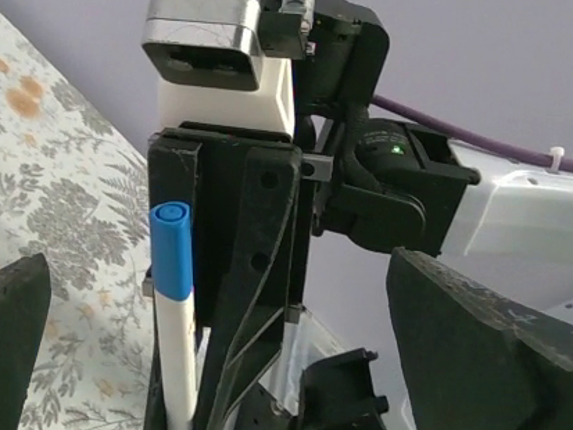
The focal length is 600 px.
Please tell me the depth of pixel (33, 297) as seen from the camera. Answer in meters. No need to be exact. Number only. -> 0.13
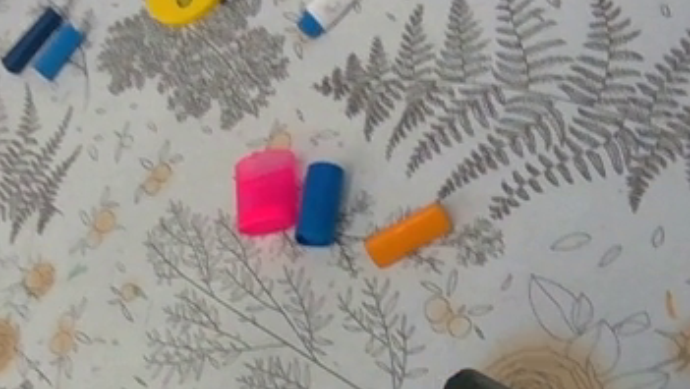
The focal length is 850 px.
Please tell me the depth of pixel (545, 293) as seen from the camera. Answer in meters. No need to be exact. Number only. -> 0.30
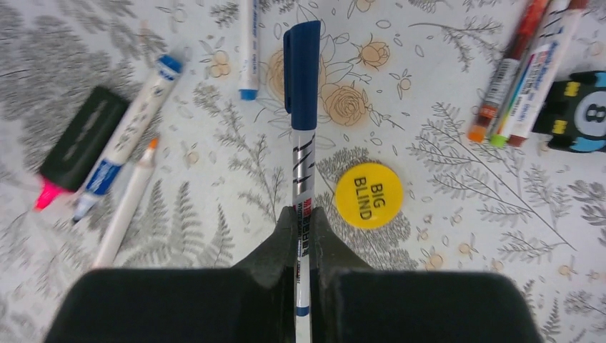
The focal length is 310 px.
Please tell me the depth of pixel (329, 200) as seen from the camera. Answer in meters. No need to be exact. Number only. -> 0.23
